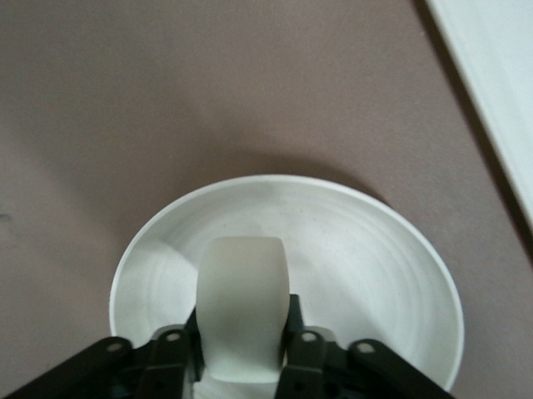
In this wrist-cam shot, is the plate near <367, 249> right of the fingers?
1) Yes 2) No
1) Yes
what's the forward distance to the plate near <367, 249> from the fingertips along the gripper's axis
0.016 metres
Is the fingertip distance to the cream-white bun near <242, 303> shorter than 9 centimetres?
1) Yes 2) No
1) Yes
